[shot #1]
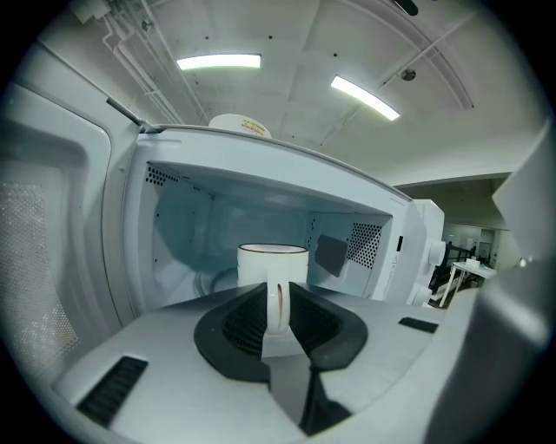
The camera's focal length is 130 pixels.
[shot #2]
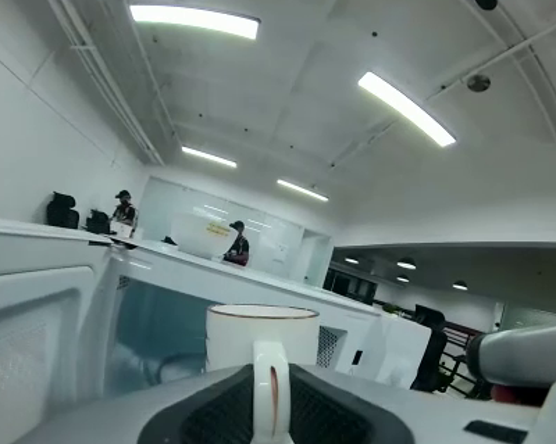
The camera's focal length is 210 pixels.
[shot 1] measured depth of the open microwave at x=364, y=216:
18.8 cm
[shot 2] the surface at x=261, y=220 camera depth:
550.5 cm
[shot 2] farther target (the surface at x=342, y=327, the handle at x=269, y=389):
the surface at x=342, y=327
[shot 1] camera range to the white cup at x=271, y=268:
10.6 cm
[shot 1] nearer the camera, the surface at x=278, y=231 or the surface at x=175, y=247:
the surface at x=175, y=247
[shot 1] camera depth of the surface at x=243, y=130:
13.7 cm
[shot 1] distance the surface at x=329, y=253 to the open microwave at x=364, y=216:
11.9 cm
